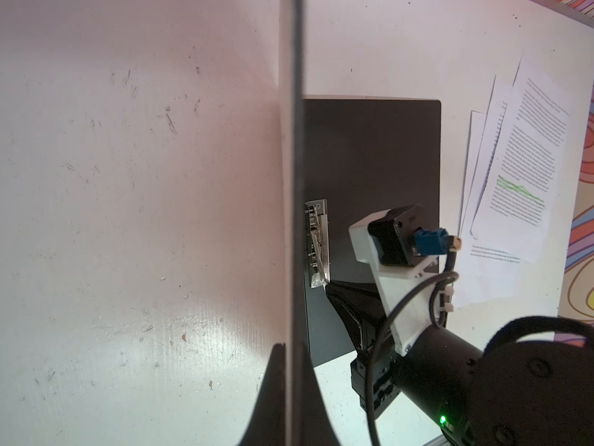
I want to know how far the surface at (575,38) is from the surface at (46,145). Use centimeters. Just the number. 81.6
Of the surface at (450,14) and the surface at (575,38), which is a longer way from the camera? surface at (575,38)
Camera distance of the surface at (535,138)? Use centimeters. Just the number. 47.6
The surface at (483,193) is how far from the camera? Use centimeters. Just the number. 43.3
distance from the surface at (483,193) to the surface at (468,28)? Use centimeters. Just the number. 23.3
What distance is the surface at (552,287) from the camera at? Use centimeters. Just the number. 58.6
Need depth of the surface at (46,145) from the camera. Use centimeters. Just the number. 18.3
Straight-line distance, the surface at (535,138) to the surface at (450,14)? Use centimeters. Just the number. 28.5
